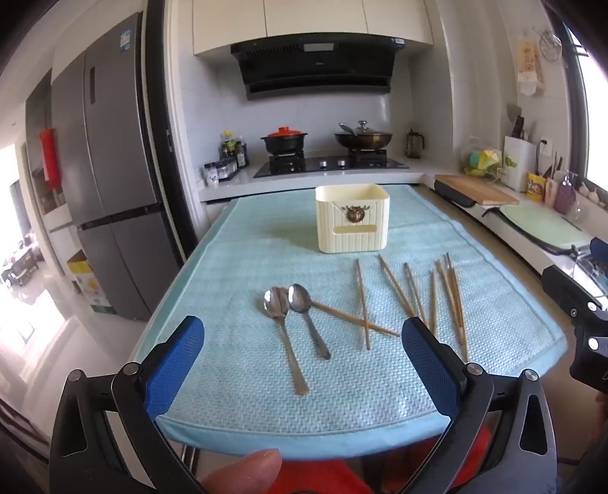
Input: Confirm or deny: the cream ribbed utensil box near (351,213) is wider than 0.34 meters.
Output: No.
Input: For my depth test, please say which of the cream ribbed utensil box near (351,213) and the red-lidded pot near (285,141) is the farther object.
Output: The red-lidded pot.
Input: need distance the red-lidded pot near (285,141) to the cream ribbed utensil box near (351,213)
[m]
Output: 0.808 meters.
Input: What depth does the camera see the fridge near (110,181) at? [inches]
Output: 34.1 inches.
